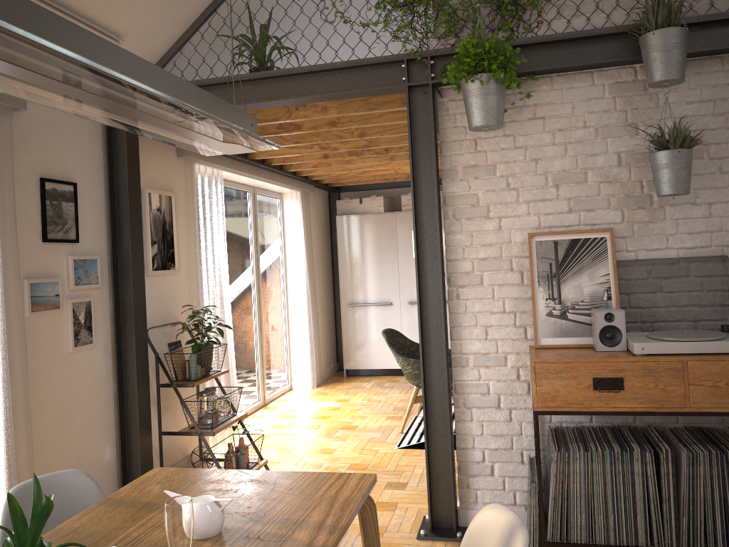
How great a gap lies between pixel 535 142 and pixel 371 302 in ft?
15.4

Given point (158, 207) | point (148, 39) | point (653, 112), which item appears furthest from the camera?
point (158, 207)

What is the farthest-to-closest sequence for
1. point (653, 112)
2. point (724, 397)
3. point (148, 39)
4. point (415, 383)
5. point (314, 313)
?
point (314, 313), point (415, 383), point (148, 39), point (653, 112), point (724, 397)

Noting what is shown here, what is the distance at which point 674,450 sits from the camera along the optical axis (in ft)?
9.33

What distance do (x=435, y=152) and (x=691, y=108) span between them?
1264mm

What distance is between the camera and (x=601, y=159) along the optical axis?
319 cm

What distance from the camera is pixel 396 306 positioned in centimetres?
765

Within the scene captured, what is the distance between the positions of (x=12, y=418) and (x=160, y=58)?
212cm

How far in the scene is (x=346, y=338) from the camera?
25.6 ft

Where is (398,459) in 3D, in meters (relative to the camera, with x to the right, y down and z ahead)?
(0.24, 1.53, 4.54)

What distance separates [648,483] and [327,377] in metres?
5.38

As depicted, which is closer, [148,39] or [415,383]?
[148,39]

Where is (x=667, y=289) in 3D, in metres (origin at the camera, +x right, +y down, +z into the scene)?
(1.49, 0.21, 3.09)

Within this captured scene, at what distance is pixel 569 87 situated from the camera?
3.23m

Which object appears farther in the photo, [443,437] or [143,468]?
[143,468]

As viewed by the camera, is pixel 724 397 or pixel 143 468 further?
pixel 143 468

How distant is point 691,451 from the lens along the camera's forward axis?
2693mm

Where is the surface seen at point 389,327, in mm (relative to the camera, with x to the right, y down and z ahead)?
(307, 979, 7670)

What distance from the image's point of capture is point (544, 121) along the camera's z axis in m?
3.26

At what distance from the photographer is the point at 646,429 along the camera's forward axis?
3.06m

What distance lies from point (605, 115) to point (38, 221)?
294cm

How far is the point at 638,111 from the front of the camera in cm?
315

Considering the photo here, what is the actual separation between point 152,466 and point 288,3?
3.08 m
